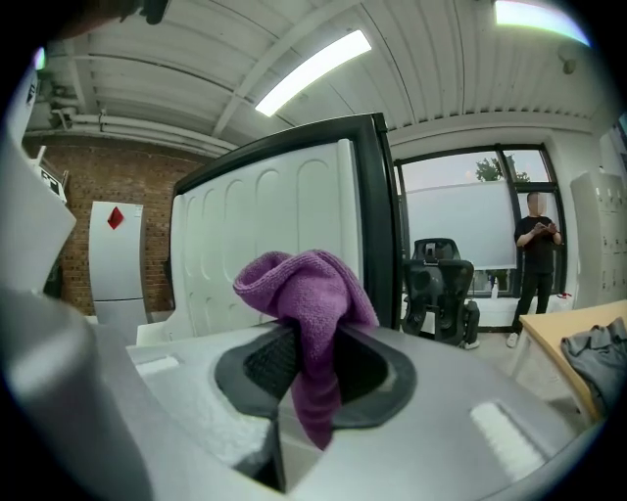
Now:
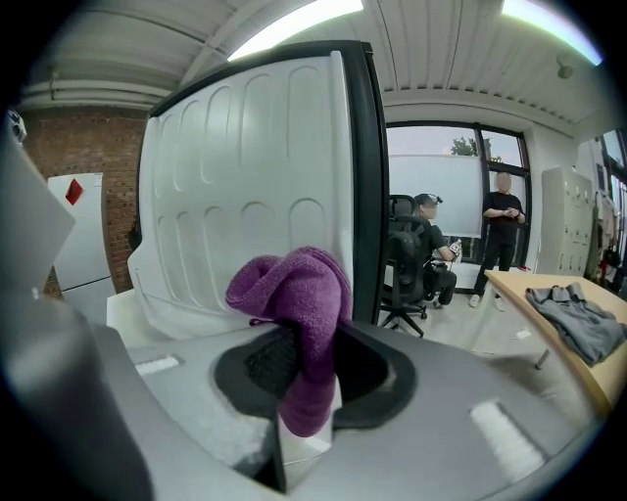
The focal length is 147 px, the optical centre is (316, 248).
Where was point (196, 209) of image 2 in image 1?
[221, 299]
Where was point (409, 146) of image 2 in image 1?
[434, 178]
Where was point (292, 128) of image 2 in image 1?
[302, 244]
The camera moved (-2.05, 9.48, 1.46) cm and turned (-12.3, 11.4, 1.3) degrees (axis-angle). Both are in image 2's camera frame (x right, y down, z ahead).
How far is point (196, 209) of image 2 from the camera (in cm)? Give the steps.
Same point in image 1: (221, 299)
Lens distortion: too large to triangulate
Estimated depth: about 16.3 cm
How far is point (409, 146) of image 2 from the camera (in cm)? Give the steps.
Same point in image 1: (434, 178)
Lens distortion: too large to triangulate
Estimated depth: about 163.7 cm
